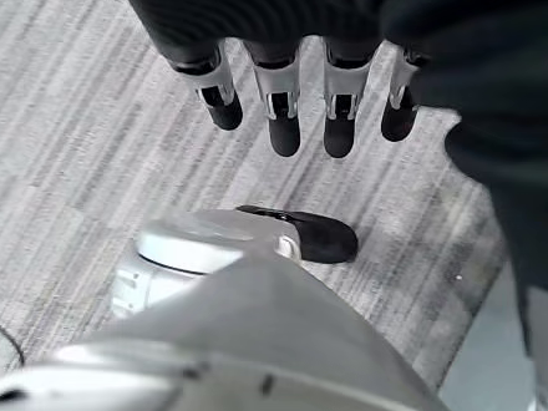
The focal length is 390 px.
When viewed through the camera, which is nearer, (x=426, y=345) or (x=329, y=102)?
(x=329, y=102)

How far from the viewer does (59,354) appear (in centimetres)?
13.4

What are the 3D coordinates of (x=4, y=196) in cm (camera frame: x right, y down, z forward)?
(-39.3, -1.4, 61.7)

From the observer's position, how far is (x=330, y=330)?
16.0 centimetres

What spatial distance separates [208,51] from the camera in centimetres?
11.9

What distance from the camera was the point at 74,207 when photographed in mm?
599

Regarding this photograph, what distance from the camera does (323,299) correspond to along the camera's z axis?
193 mm

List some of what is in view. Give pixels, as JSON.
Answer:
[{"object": "grey striped floor", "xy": [18, 131]}]

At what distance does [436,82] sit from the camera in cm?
6.6

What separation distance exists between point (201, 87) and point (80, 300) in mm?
529

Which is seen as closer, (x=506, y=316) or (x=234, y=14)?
(x=234, y=14)

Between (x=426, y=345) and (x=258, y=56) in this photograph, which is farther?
(x=426, y=345)

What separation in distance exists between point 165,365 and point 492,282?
507mm

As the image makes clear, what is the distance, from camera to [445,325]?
1.657ft

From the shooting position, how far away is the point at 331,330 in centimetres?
16.1

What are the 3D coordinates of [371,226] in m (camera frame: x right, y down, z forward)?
(0.133, 0.028, 0.517)

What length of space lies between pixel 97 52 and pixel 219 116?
1.713 feet

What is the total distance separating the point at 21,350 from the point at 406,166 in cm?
60.7
